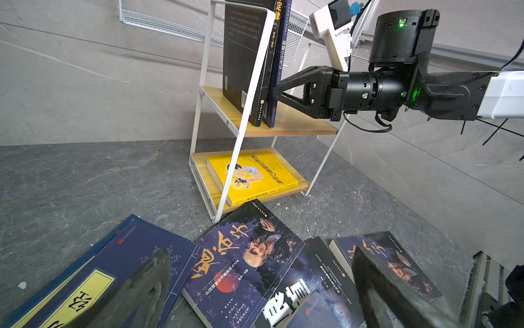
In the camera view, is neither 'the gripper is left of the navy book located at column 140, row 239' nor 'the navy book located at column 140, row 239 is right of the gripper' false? No.
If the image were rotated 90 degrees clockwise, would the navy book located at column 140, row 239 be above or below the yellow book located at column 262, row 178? Above.
